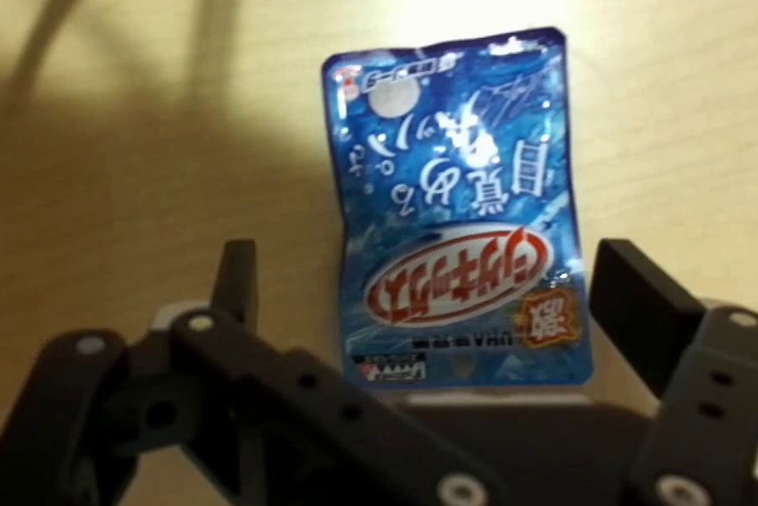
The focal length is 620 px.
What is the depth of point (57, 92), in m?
0.24
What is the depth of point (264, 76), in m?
0.23
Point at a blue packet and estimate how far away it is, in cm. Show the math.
Location: (461, 274)
Edge pixels: (440, 44), (469, 386)
Span in the image = sqrt((469 - 440)**2 + (386 - 44)**2) = 343 px
Actual span ~ 12.0 cm
Distance = focal length * actual span / span in the image = 620 * 12.0 / 343 = 21.7 cm
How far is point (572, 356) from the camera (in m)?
0.21
